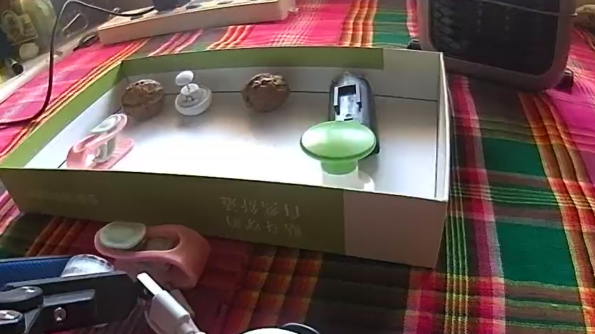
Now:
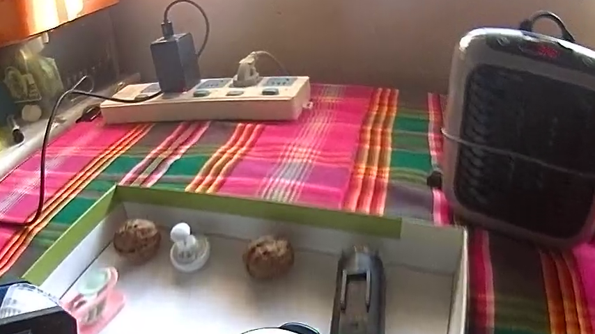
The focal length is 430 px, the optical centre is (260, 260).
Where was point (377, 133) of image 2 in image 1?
[359, 24]
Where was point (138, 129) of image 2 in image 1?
[135, 43]
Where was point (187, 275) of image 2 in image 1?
[192, 118]
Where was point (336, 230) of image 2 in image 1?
[325, 67]
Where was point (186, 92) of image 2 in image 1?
[179, 7]
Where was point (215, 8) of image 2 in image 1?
out of view
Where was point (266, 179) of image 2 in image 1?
hidden
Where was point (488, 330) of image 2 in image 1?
[474, 137]
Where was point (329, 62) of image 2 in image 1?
out of view
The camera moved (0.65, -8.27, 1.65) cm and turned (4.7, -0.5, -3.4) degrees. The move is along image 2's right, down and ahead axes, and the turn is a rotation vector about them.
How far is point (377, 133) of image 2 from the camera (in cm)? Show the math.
Same point in image 1: (359, 24)
Lens distortion: too large to triangulate
Depth by eye ≈ 38.7 cm
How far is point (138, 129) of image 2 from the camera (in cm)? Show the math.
Same point in image 1: (135, 43)
Lens distortion: too large to triangulate
Depth by eye ≈ 47.1 cm
